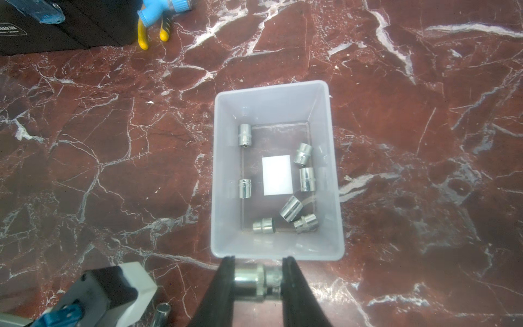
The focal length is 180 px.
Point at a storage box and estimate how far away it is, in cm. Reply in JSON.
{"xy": [286, 111], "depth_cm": 21.8}
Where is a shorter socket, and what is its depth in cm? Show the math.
Location: (289, 211)
Opposite edges: (284, 219), (298, 200)
Size in pixels = √((298 - 284)² + (219 - 200)²) = 24 px
Actual size ≈ 2.6 cm
Distance from the camera = focal length · actual size / size in pixels = 180 · 2.6 / 24 = 19.5 cm
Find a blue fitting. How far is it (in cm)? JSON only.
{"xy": [149, 15], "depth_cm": 27.1}
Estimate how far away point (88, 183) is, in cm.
27.9
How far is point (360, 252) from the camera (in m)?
0.203
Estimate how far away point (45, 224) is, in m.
0.277
